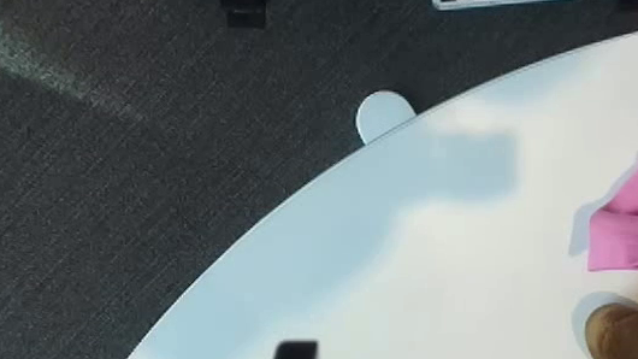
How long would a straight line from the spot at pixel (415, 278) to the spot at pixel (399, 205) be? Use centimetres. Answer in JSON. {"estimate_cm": 4.1}
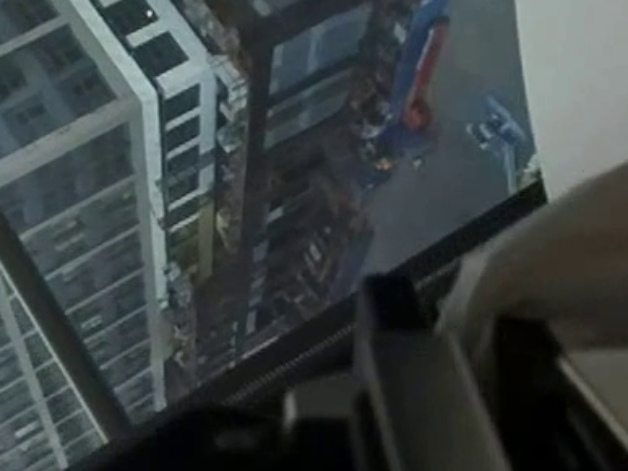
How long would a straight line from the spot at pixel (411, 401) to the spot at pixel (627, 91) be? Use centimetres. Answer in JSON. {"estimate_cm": 41.2}
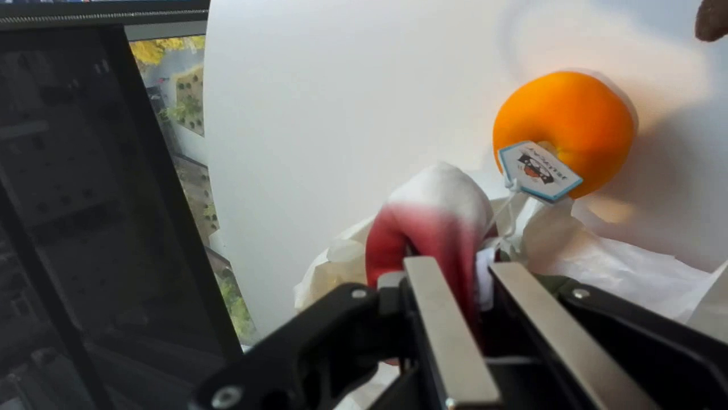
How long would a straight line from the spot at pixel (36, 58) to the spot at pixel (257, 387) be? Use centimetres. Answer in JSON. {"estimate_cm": 112.7}
